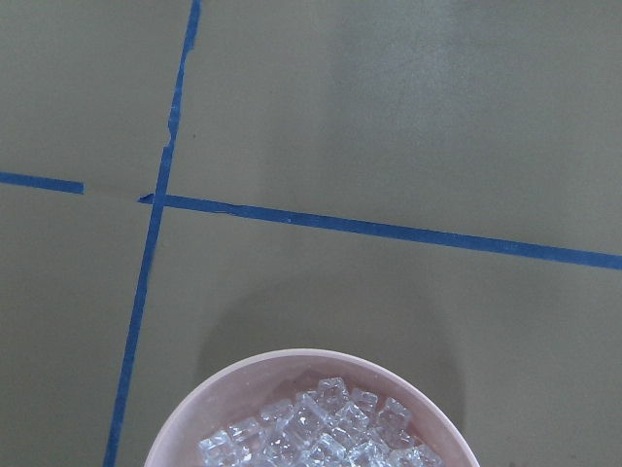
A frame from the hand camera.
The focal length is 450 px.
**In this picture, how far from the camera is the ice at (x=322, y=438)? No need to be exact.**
30 cm

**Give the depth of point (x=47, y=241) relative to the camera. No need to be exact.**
39 cm

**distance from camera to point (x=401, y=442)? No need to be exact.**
30 cm

